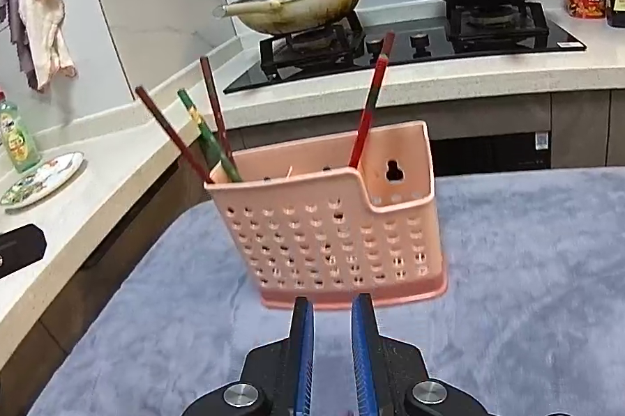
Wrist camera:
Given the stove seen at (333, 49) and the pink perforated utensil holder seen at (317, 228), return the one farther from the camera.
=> the stove
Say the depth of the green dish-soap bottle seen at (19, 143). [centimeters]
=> 83.6 cm
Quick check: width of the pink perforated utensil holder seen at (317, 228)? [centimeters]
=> 17.8 cm
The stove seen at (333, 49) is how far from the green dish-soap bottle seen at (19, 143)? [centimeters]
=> 79.1 cm
